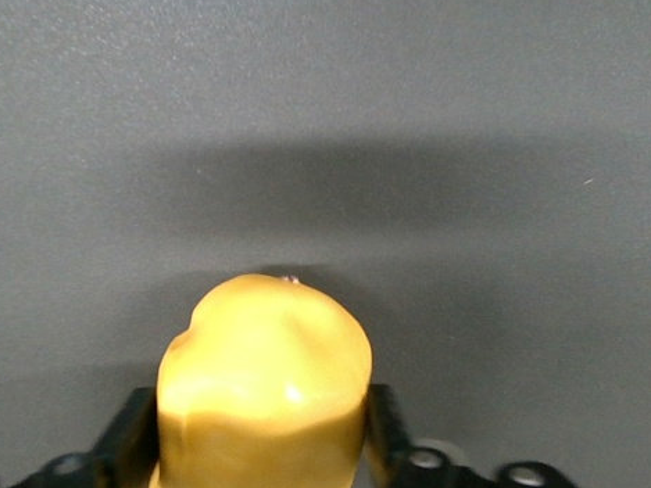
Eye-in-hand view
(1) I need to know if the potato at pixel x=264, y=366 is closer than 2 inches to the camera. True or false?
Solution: False
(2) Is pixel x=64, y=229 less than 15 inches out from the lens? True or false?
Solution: True
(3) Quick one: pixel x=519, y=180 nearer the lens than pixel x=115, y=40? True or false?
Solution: False
